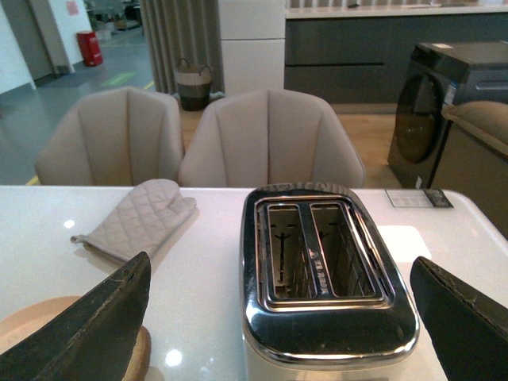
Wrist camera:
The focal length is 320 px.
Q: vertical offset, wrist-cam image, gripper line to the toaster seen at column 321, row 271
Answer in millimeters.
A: Down: 146 mm
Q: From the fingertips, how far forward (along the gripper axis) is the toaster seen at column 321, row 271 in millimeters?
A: 150 mm
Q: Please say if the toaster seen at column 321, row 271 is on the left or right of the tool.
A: Right
